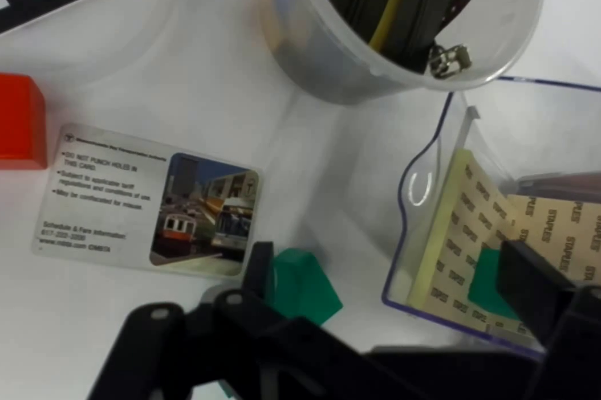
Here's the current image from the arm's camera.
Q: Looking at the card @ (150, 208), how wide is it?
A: About 5.4 centimetres, judging by the image.
